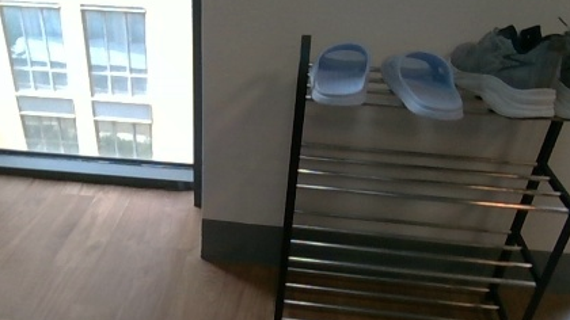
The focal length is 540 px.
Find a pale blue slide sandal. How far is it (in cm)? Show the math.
Pixel: (418, 76)
Edges: (397, 97), (452, 78)
Apparent span = √((452 − 397)² + (97 − 78)²) = 58 px
Actual span ≈ 9.1 cm
Depth = focal length × actual span ÷ apparent span = 540 × 9.1 ÷ 58 = 84.7 cm
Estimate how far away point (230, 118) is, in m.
1.090
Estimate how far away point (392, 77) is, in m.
0.894
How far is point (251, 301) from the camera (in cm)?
116.6
